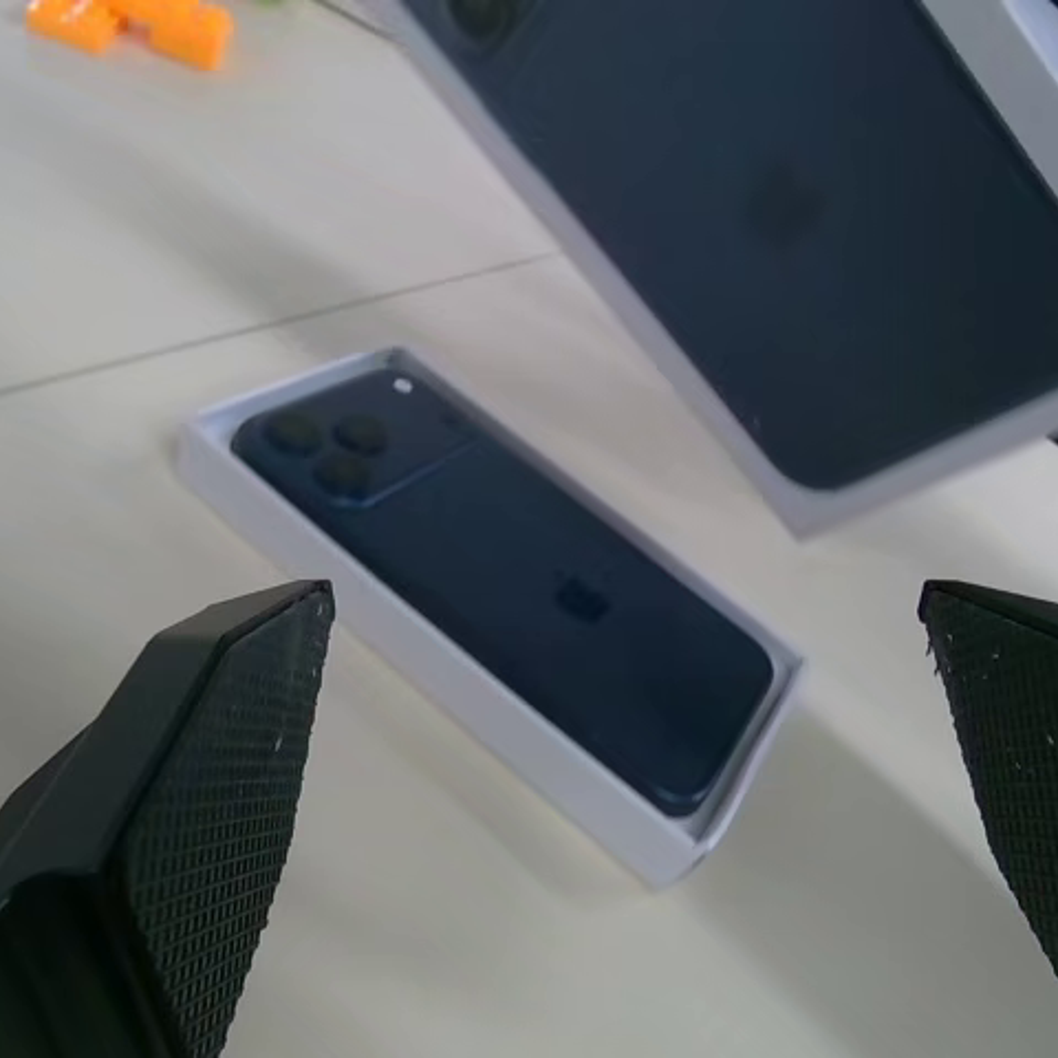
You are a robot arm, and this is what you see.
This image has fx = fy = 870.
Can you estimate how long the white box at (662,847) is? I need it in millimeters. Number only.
169
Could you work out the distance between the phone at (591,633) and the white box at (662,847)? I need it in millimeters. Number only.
57
